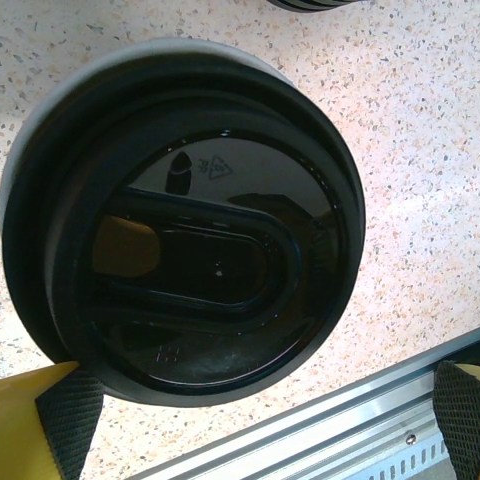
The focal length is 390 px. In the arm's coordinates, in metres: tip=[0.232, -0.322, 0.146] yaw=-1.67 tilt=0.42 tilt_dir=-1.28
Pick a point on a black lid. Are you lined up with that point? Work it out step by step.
Black lid: pixel (203, 271)
Going straight down, the gripper lands at: (251, 356)
Gap right in the picture ≈ -0.011 m
Gap up in the picture ≈ 0.026 m
Picture right, in the arm's axes = (cos(yaw), sin(yaw)) = (cos(-1.67), sin(-1.67)) = (-0.099, -0.995)
Picture up, in the arm's axes = (-sin(yaw), cos(yaw)) = (0.995, -0.099)
Move = gap right × picture right + gap up × picture up = -0.011 × (-0.099, -0.995) + 0.026 × (0.995, -0.099) = (0.027, 0.008) m
New position = tip + move = (0.232, -0.322) + (0.027, 0.008) = (0.259, -0.314) m
Length of the move = √(0.027² + 0.008²) = 0.028 m
Lined up (within 0.02 m)? 0.028 ≥ 0.02, so no
